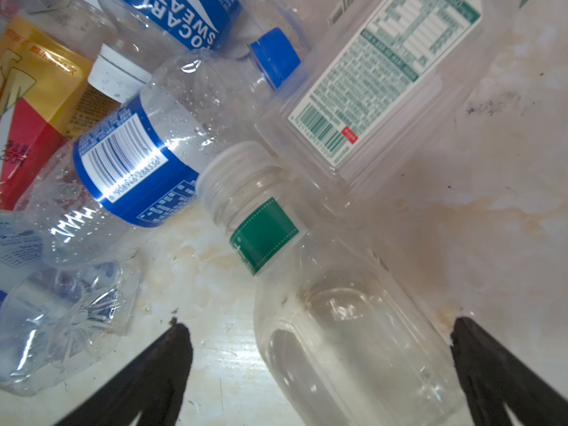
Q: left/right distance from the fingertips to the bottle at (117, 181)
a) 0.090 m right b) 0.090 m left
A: b
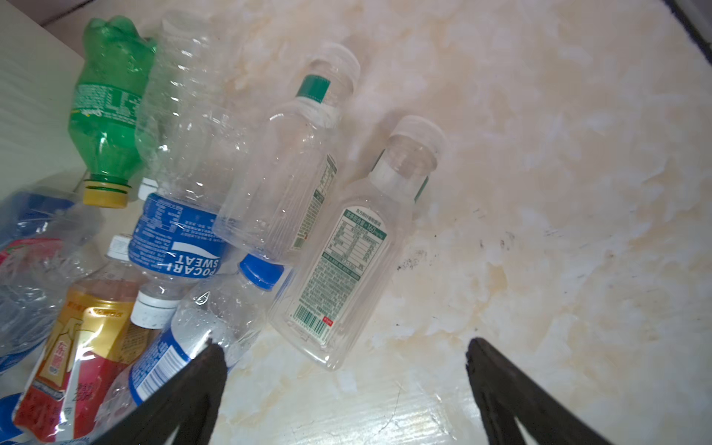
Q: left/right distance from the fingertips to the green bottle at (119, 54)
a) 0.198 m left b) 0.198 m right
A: a
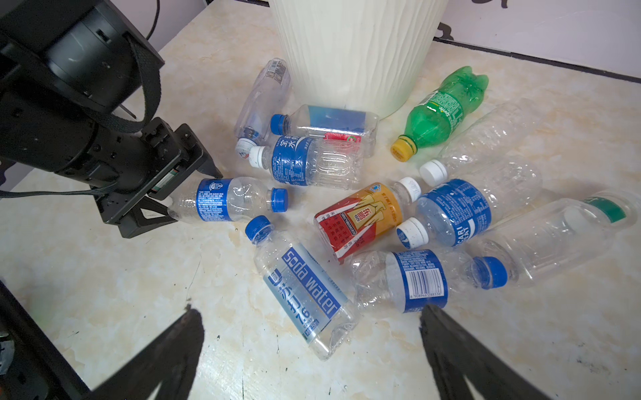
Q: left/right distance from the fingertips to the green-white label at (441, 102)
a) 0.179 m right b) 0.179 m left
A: a
